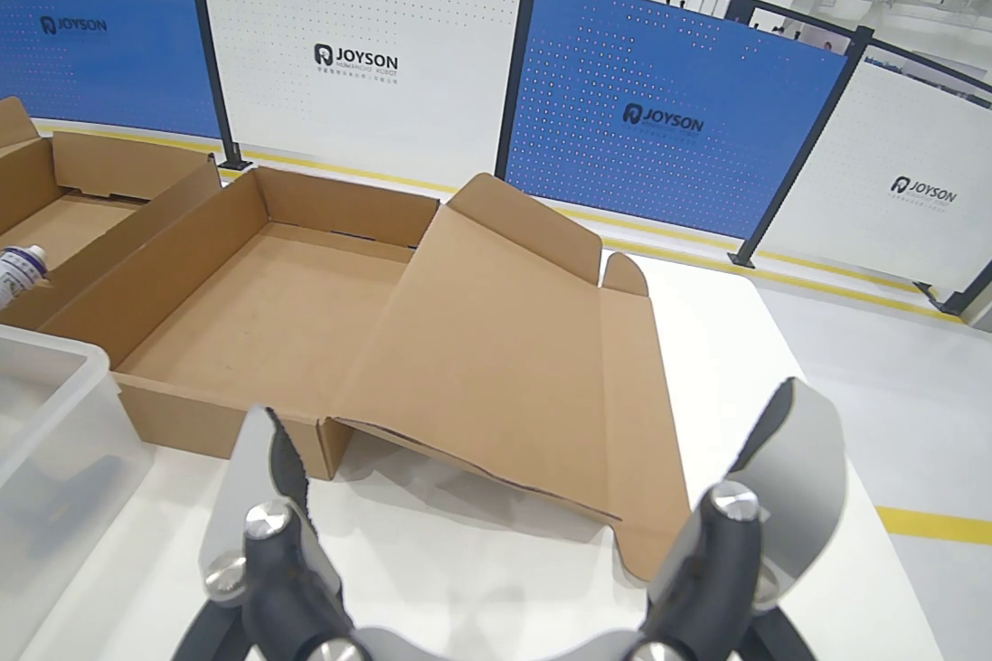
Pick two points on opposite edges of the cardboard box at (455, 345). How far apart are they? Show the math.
Real span ≈ 48.2 cm
Endpoints: (131, 256), (669, 405)
Span in the image = √((669 - 131)² + (405 - 256)²) = 558 px
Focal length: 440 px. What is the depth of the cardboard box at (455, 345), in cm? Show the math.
Distance from the camera = focal length × real span / span in the image = 440 × 48.2 / 558 = 38.0 cm
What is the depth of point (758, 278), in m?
2.37
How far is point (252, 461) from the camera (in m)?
0.09
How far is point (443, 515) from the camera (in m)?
0.30
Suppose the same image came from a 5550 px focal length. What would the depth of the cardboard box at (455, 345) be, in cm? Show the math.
Distance from the camera = focal length × real span / span in the image = 5550 × 48.2 / 558 = 479.4 cm
